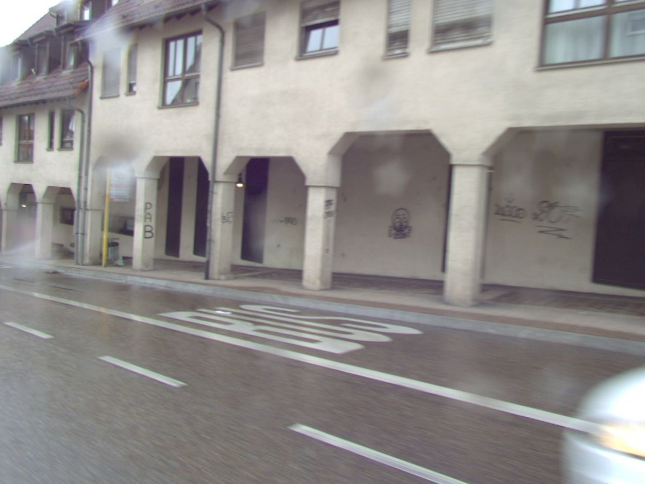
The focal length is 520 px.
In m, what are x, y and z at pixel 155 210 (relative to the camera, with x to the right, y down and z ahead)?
(-5.16, -0.94, 16.13)

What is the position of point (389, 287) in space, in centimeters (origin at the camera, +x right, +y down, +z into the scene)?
(153, 100, 1196)

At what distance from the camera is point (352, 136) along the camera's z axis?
36.1 feet

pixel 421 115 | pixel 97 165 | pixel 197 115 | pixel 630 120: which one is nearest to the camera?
pixel 630 120

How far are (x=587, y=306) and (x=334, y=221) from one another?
5182 millimetres

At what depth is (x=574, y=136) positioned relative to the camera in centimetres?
1075

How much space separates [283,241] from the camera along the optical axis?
16.1 m

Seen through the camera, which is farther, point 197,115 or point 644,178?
point 197,115

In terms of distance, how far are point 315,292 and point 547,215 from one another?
17.0ft

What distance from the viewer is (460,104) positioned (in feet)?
29.8

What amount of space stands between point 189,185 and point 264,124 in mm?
7783

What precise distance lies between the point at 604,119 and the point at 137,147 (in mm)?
12832

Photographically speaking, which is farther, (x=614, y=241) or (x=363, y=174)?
(x=363, y=174)

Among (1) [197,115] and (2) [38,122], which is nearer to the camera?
(1) [197,115]

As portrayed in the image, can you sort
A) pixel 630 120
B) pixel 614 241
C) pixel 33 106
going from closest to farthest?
1. pixel 630 120
2. pixel 614 241
3. pixel 33 106

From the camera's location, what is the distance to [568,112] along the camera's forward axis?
314 inches

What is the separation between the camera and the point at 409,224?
43.7 ft

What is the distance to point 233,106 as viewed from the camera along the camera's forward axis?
12967mm

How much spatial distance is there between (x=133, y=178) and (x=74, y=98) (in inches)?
131

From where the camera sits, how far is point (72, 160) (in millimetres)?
18685

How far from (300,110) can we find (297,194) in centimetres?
444

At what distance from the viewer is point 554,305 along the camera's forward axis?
9.43 m

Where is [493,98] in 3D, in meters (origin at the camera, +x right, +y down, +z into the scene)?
(2.90, -2.35, 8.74)
